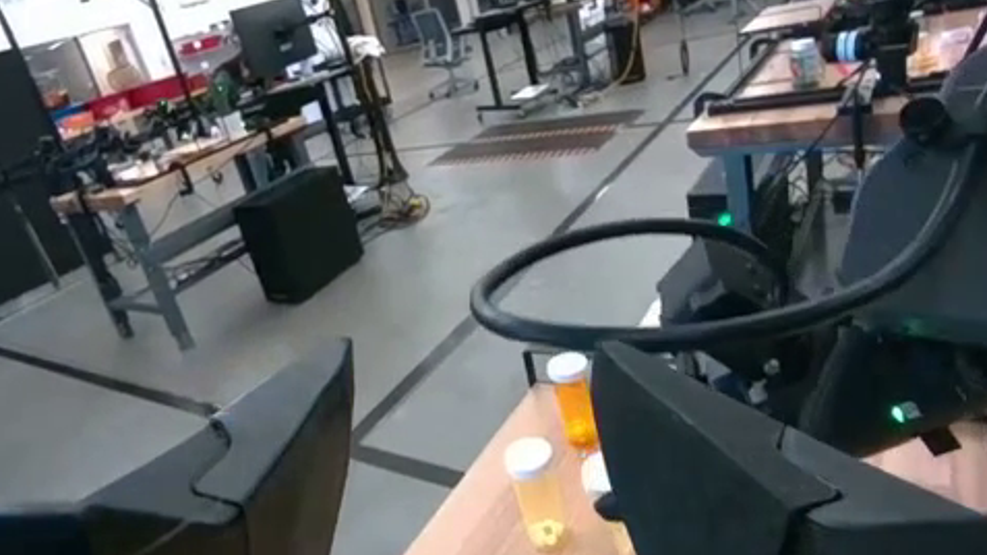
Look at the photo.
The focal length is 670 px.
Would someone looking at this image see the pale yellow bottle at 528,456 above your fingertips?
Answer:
No.
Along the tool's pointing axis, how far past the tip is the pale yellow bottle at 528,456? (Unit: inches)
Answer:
In the gripper's forward direction, the gap from the tips to the pale yellow bottle at 528,456 measures 8.6 inches.
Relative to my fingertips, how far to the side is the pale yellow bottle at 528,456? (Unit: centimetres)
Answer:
The lateral move that lines the hand up with the pale yellow bottle at 528,456 is 4.7 centimetres to the right.
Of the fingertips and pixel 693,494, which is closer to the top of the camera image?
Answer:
The fingertips are closer to the top edge than pixel 693,494.
